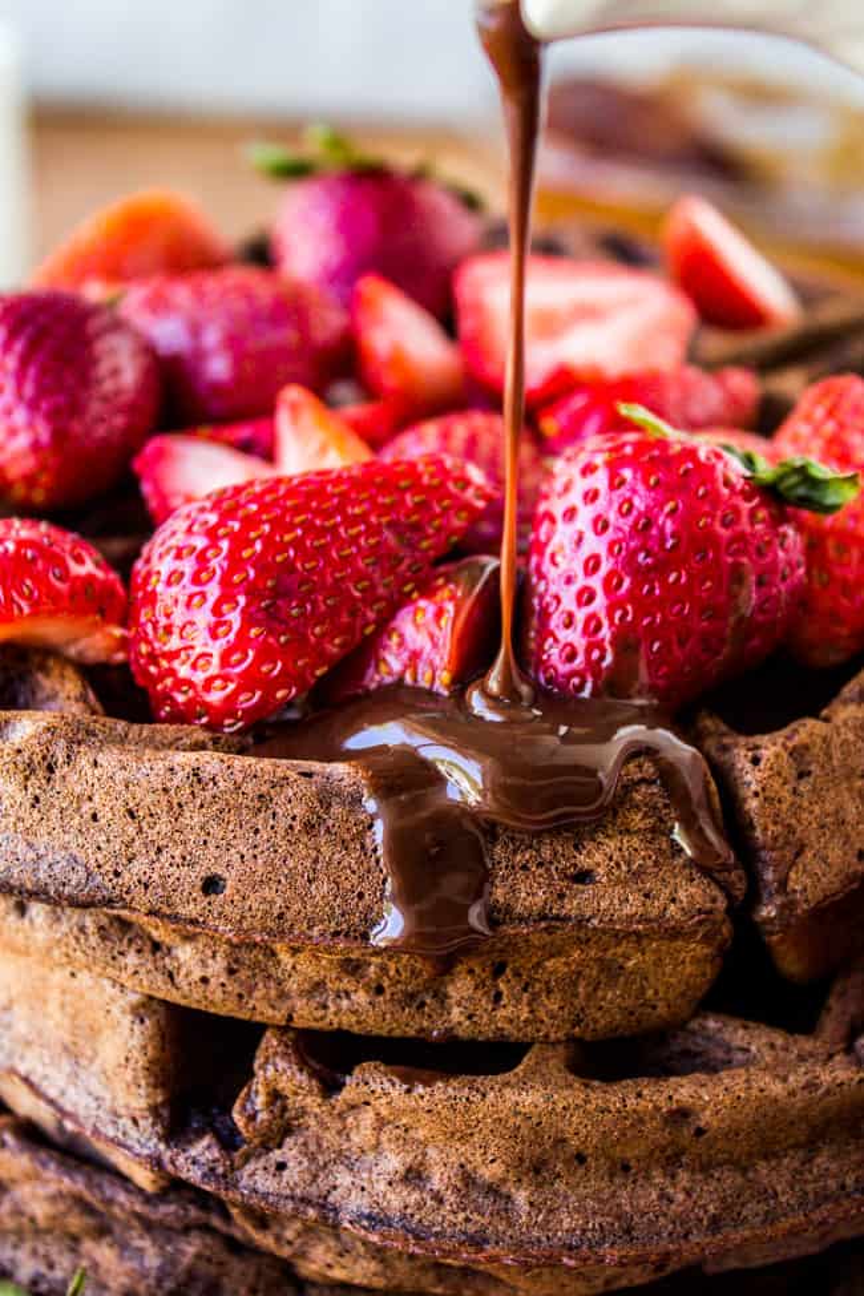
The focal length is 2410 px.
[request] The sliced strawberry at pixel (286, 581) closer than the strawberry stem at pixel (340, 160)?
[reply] yes
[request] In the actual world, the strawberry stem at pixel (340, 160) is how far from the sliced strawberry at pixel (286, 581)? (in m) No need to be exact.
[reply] 0.10 meters
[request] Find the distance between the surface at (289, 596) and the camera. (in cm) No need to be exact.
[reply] 24 centimeters or so.
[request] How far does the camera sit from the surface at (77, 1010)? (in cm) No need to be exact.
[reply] About 24 centimeters.
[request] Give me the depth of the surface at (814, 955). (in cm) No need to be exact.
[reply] I'd say 24 centimeters.
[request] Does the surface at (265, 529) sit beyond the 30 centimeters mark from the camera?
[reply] no
